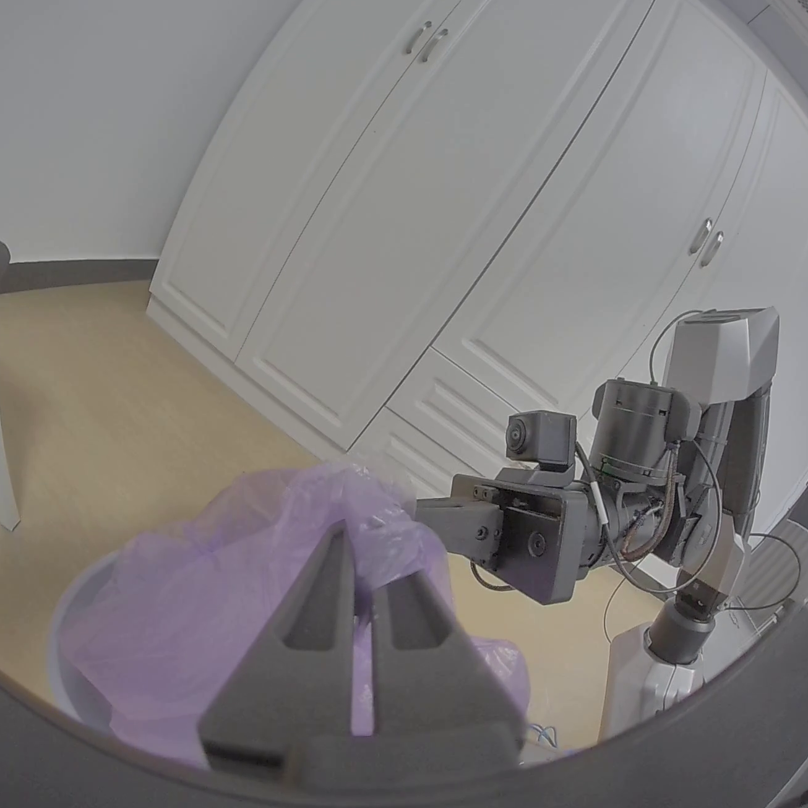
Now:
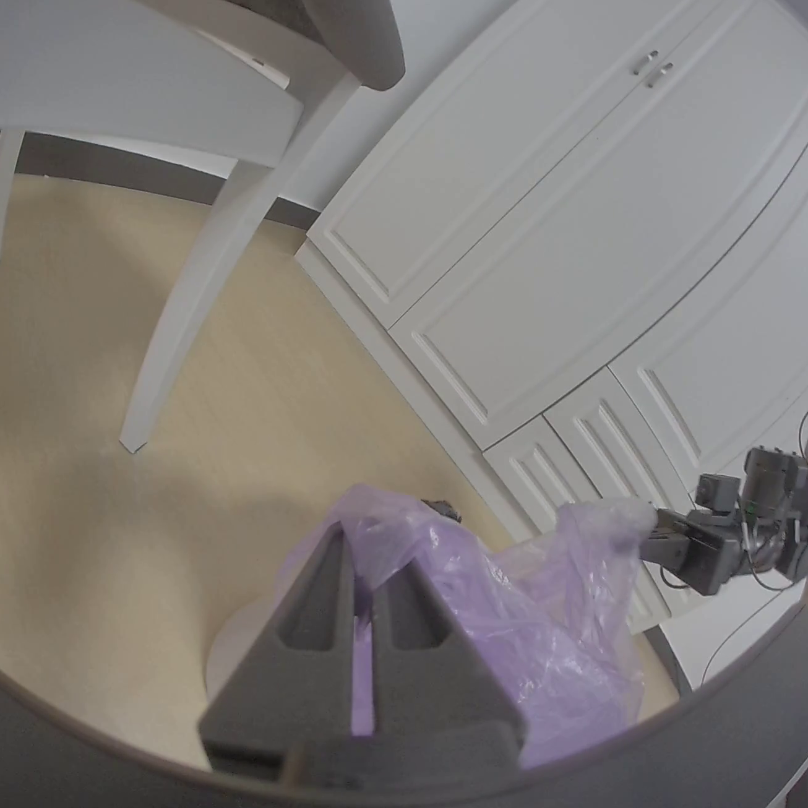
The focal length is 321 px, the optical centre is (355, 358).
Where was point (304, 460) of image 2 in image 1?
[156, 505]
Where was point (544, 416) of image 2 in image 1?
[387, 406]
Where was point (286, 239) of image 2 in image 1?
[135, 295]
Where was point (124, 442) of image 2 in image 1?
[4, 524]
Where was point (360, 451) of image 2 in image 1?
[215, 484]
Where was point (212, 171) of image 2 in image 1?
[49, 257]
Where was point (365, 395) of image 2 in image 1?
[222, 429]
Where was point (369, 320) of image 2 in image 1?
[219, 356]
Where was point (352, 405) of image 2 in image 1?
[206, 443]
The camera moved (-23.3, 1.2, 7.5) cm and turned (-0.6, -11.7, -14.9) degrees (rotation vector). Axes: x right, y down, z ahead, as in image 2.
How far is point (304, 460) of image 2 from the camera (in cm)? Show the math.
In image 1: (156, 505)
Lens distortion: too large to triangulate
Depth ≈ 50.2 cm
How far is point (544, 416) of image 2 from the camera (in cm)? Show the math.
In image 1: (387, 406)
Lens distortion: too large to triangulate
Depth ≈ 66.9 cm
